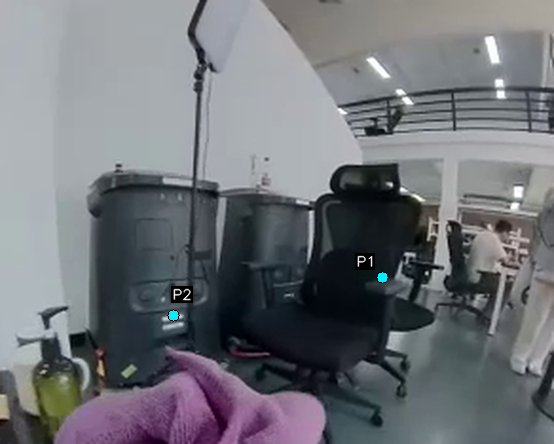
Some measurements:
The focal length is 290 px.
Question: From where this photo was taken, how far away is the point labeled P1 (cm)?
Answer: It's roughly 124.4 cm from the lens.

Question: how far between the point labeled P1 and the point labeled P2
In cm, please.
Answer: I'd say 92.0 cm.

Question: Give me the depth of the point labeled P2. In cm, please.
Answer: Its depth is about 112.2 cm.

